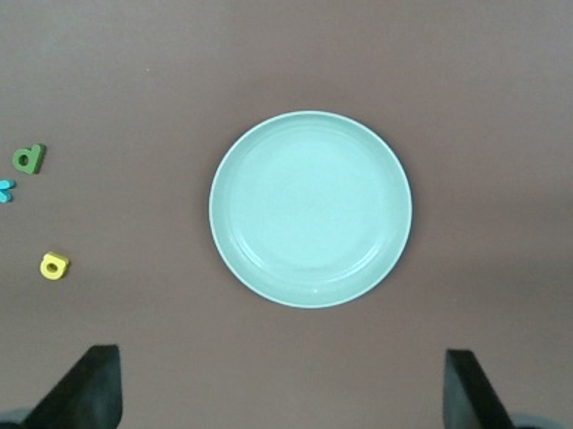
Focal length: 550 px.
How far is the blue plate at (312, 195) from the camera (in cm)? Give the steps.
Physical size ≈ 19.9 cm
Edge pixels: (209, 209), (411, 209)
Size in pixels = 411 - 209 = 202 px
Depth = focal length · physical size / size in pixels = 550 · 19.9 / 202 = 54.2 cm
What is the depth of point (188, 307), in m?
0.582
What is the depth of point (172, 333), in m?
0.587
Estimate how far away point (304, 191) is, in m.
0.557
